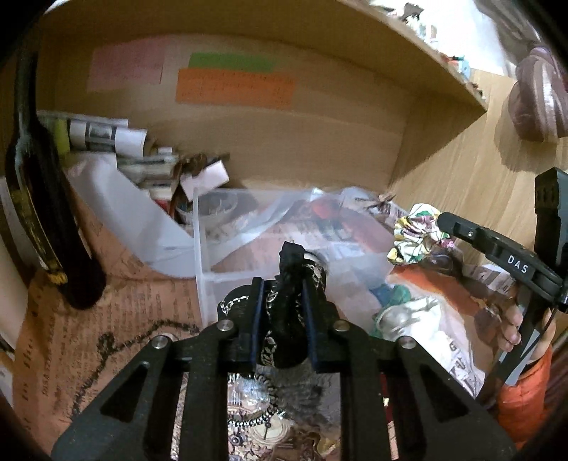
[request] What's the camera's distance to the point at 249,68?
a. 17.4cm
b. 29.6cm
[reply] b
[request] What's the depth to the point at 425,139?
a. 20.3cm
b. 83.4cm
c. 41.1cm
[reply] c
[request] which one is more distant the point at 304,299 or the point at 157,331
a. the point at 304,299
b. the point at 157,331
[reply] b
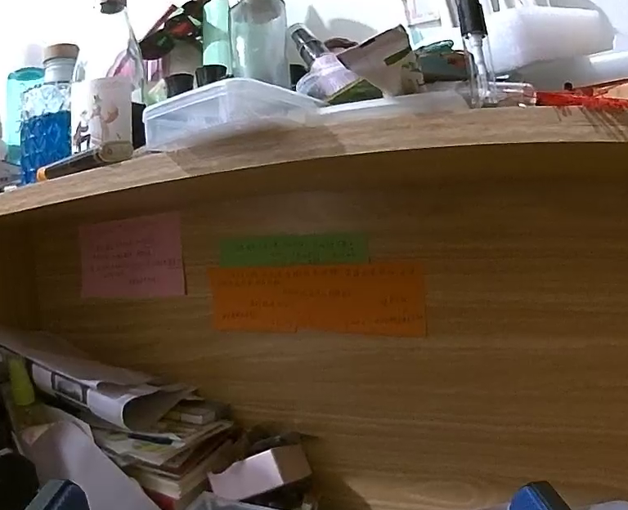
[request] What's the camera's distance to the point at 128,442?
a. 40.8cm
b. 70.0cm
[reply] a
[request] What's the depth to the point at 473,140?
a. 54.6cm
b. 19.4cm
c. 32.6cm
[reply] b
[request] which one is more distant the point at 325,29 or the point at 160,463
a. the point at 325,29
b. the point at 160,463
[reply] a
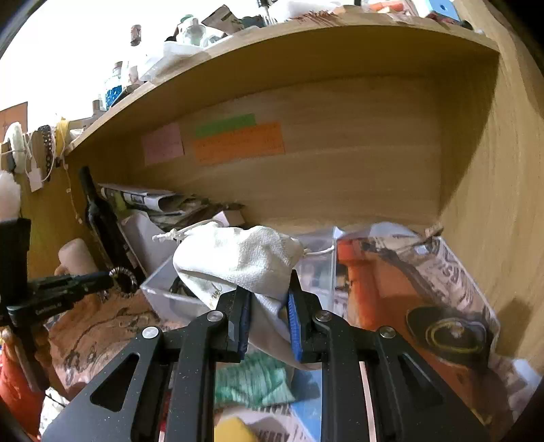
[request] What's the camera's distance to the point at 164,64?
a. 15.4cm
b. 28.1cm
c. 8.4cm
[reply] a
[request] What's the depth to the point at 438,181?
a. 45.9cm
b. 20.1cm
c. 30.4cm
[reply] c
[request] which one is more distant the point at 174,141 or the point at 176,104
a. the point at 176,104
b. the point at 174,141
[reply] b
